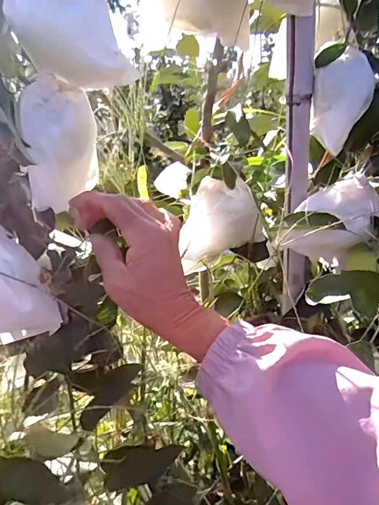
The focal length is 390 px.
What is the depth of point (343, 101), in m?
0.406
